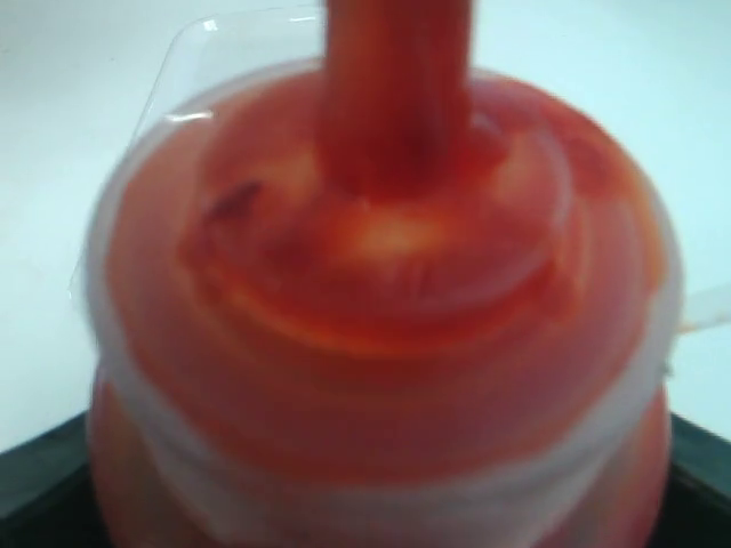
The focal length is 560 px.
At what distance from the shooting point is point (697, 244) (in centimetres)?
23.9

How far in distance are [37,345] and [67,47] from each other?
25.4 centimetres

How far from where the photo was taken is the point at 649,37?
1.091 ft

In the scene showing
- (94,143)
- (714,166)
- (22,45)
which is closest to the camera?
(714,166)

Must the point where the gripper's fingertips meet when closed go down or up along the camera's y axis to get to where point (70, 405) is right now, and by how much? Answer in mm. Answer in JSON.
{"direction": "down", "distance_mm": 28}

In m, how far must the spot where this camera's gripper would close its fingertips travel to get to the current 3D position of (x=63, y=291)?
0.205

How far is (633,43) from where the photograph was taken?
1.081 ft

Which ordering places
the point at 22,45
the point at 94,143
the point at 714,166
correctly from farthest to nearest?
the point at 22,45
the point at 94,143
the point at 714,166

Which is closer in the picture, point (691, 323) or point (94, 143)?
point (691, 323)

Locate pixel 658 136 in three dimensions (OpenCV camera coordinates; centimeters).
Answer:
(14.6, -5.7, 28.1)

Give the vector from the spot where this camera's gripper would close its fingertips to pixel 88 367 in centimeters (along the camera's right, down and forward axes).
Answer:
(-11.7, 1.5, 11.9)

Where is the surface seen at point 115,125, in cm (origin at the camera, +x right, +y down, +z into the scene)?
(-15.1, -7.7, 34.4)

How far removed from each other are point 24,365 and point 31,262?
61 mm

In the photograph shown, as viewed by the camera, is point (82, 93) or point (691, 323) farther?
point (82, 93)

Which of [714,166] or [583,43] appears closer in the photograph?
[714,166]

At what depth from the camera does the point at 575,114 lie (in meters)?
0.301

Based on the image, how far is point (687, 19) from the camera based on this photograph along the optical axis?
0.338 m

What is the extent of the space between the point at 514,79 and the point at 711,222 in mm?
133

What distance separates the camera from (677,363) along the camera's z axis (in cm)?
20.6

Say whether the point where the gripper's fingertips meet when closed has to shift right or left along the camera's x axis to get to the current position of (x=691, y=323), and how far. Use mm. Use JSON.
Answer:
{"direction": "right", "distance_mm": 123}

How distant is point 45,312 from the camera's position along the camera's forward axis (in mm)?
260

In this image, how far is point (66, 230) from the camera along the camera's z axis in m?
0.292

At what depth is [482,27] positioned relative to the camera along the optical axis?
14.01 inches

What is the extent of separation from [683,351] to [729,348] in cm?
1.6

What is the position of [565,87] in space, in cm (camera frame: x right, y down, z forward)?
(11.2, -9.1, 31.4)

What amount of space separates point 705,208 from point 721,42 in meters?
0.133

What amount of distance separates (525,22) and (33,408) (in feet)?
1.106
